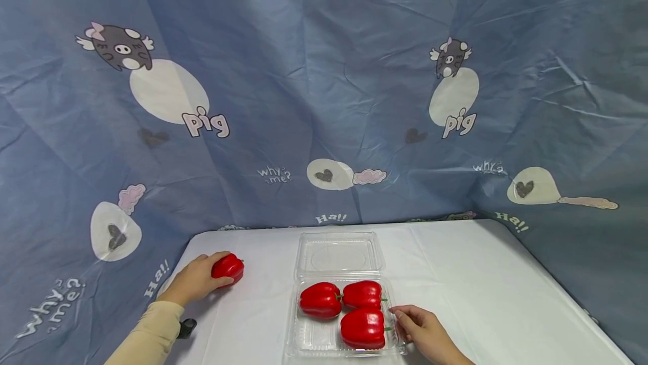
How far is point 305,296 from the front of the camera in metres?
0.535

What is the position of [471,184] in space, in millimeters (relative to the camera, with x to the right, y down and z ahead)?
(442, 7, 756)

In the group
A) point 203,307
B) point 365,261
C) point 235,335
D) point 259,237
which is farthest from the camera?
point 259,237

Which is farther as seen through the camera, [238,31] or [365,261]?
[365,261]

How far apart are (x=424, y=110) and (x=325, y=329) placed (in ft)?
1.892

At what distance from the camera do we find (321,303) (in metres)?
0.513

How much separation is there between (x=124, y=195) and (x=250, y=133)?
304 millimetres

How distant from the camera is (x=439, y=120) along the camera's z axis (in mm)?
571

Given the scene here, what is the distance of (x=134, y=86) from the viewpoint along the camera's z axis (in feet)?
1.495

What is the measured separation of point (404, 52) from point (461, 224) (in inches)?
24.15

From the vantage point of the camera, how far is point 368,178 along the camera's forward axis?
629 millimetres

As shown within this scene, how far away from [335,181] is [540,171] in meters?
0.489

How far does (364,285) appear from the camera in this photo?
54.8cm

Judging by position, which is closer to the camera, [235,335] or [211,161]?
[235,335]

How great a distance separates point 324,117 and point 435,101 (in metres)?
0.253

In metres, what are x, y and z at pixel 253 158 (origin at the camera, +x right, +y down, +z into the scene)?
(-0.189, -0.065, 0.594)

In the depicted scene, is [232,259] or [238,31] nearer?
[238,31]

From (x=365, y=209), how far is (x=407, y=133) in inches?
11.12

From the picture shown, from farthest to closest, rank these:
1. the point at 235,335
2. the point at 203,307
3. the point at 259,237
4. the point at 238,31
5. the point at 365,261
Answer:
the point at 259,237, the point at 365,261, the point at 203,307, the point at 235,335, the point at 238,31

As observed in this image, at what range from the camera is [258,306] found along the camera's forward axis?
56.7 centimetres

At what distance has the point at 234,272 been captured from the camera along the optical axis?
0.586 meters

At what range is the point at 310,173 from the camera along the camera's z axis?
626 mm

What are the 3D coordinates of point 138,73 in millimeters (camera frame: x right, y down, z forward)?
(-351, -222, 443)
